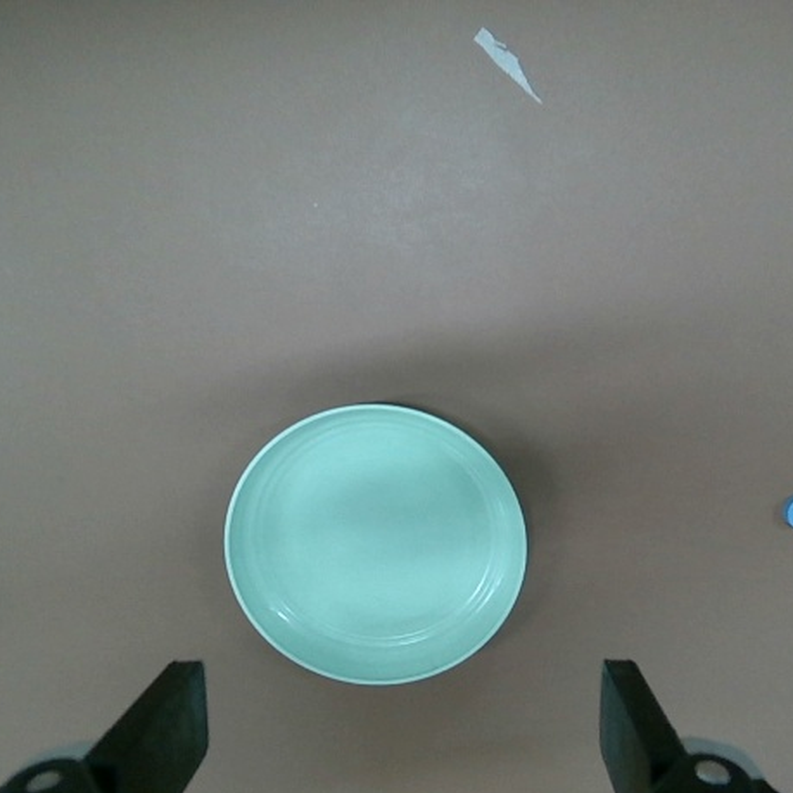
Can you tell me the distance from the gripper's fingers to the green plate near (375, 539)?

Distance is 30.3 cm.

